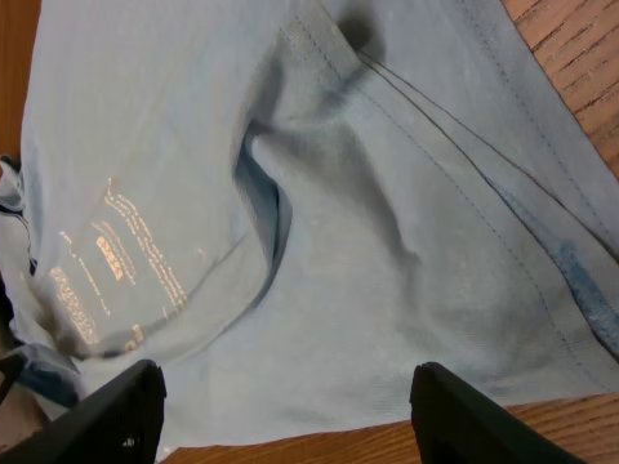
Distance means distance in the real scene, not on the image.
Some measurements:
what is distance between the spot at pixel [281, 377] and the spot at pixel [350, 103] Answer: Around 6.4 inches.
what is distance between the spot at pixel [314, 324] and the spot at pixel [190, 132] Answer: Around 5.1 inches.
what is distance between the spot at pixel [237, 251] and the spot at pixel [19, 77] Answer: Around 11.8 inches.
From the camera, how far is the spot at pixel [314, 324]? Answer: Around 8.6 inches.
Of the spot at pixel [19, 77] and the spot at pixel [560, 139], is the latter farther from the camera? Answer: No.
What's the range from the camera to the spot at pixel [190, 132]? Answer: Around 9.4 inches.
